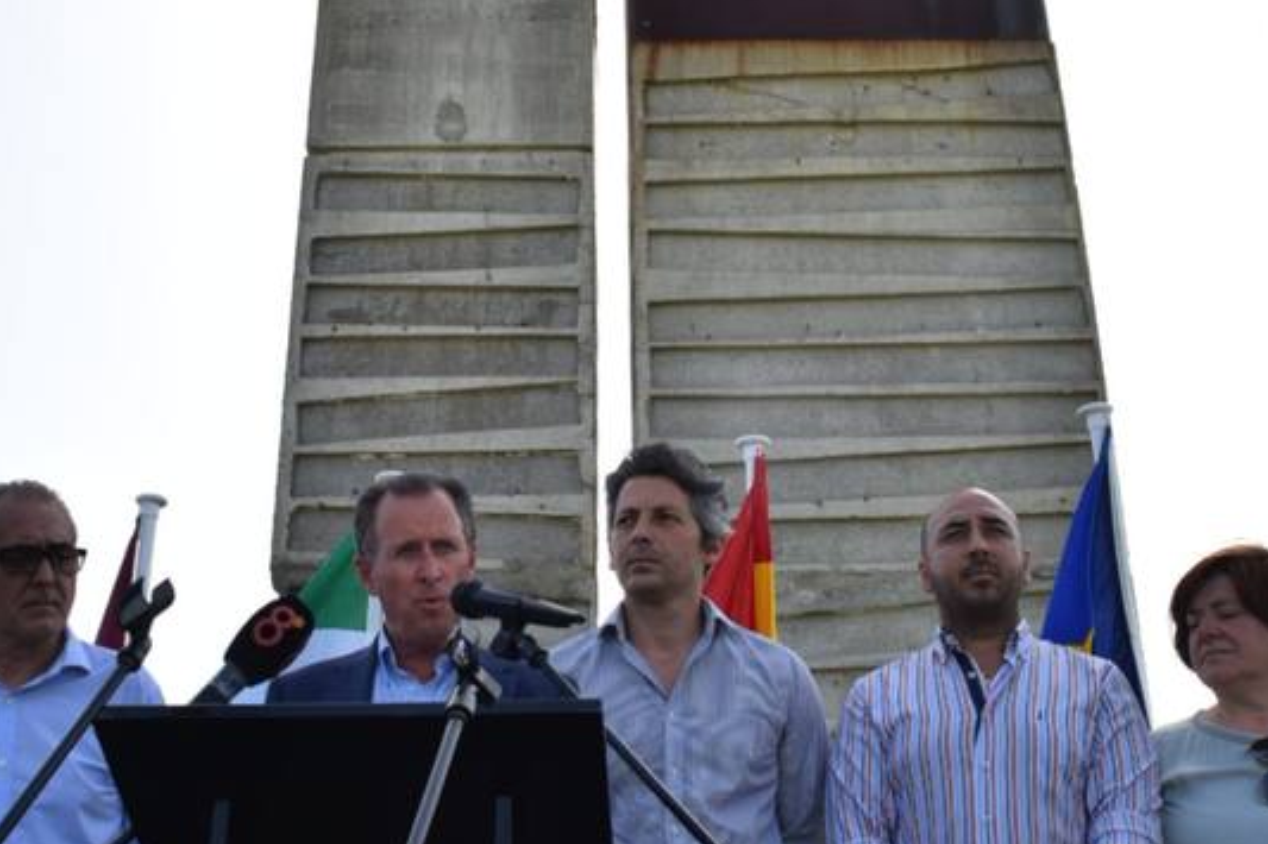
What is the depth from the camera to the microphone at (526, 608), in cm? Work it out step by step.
Edges: (452, 593), (581, 625)
True size across the line of sight ≈ 20.7 cm
Size in pixels = √((581 - 452)² + (625 - 593)²) = 133 px
Focal length ≈ 1700 px
Depth = focal length × true size / size in pixels = 1700 × 20.7 / 133 = 264.6 cm
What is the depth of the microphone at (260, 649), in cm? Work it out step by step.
Edges: (300, 598), (194, 705)
True size across the line of sight ≈ 22.8 cm
Size in pixels = √((300 - 194)² + (705 - 598)²) = 151 px
Depth = focal length × true size / size in pixels = 1700 × 22.8 / 151 = 256.7 cm
